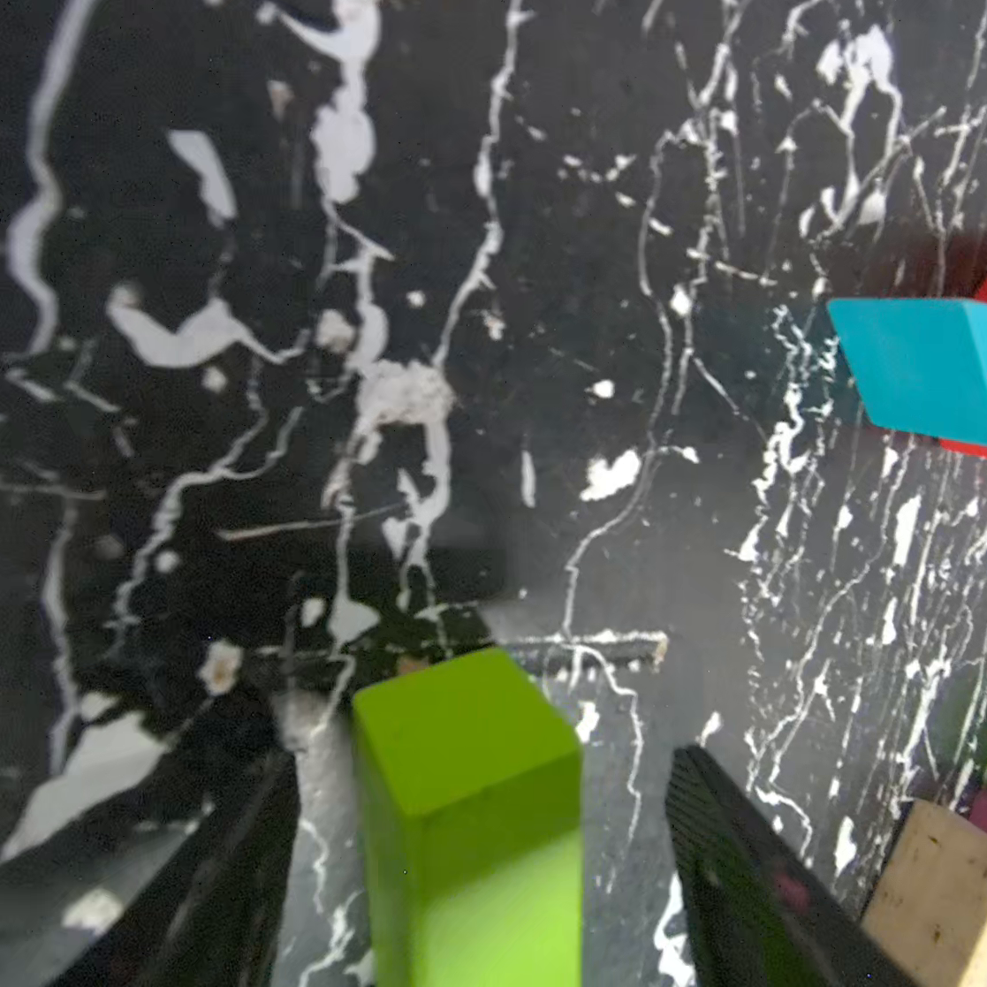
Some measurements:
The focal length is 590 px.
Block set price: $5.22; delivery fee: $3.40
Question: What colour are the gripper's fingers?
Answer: The gripper's fingers are black.

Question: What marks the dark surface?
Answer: White, vein-like streaks and specks

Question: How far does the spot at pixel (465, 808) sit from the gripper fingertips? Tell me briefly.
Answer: About 1.6 cm straight-line.

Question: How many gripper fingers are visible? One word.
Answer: Two

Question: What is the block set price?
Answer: The block set price is $5.22.

